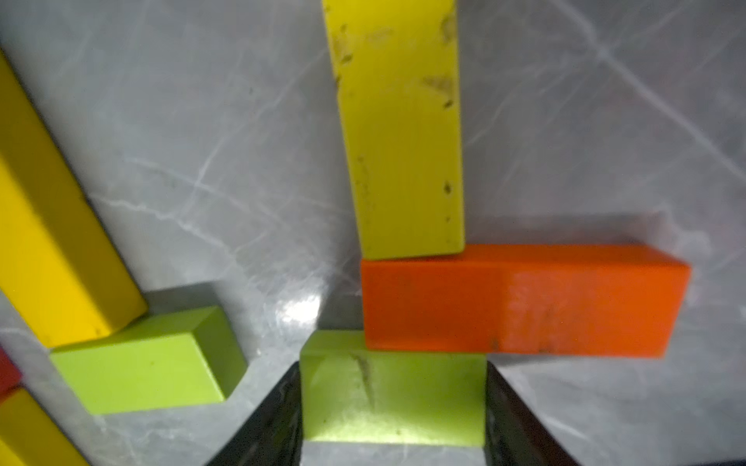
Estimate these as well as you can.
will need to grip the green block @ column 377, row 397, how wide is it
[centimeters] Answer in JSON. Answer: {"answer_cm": 2.9}
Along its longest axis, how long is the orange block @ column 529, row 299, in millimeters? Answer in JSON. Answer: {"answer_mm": 87}
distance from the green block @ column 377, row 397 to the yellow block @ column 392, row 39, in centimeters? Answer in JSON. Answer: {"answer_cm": 9.3}
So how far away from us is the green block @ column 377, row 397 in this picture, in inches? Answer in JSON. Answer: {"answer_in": 3.3}
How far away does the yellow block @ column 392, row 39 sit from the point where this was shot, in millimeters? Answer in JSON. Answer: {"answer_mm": 59}
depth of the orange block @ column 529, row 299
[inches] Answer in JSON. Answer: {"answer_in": 2.9}
